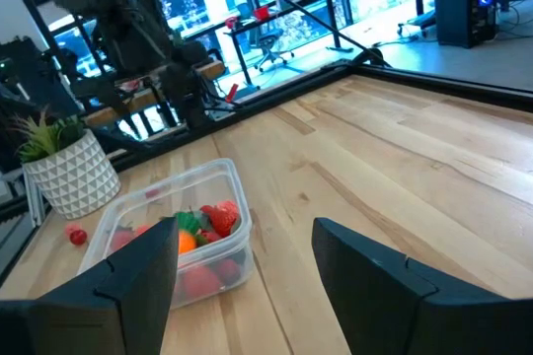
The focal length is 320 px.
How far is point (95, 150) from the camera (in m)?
0.59
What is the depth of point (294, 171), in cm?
45.8
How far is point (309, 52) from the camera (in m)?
3.90
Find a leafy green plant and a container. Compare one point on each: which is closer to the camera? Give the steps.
Leafy green plant: at (52, 137), depth ≈ 55.5 cm
Container: at (219, 261), depth ≈ 29.2 cm
Compare the depths: 29.2 < 55.5
Closer: container
